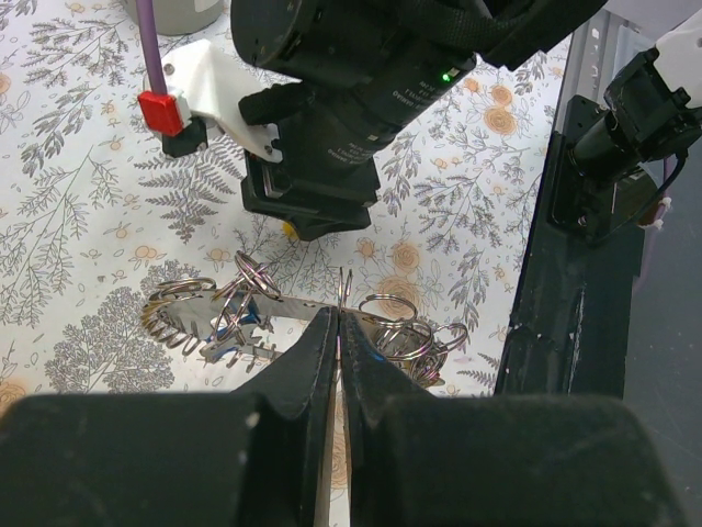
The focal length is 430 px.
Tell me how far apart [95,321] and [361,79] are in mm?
270

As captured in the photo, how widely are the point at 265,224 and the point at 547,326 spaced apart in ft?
0.935

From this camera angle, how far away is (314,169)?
0.272m

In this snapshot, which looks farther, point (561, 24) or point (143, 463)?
point (561, 24)

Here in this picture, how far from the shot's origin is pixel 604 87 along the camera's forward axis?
56.3 cm

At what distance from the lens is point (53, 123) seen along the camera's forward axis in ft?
1.252

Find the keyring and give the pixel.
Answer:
(192, 318)

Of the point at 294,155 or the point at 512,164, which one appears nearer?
the point at 294,155

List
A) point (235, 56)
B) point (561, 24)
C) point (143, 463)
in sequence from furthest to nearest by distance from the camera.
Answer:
point (235, 56), point (561, 24), point (143, 463)

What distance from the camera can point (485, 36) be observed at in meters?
0.184

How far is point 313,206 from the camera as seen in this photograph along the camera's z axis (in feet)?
0.945

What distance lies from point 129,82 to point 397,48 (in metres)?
0.324

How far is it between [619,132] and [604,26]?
0.284 metres

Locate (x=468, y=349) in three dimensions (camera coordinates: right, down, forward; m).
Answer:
(0.114, 0.074, 0.386)

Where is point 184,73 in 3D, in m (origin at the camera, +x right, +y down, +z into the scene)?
(-0.084, -0.104, 0.229)

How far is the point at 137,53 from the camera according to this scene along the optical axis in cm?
42.7

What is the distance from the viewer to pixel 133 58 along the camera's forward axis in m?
0.424

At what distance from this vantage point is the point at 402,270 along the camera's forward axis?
401mm
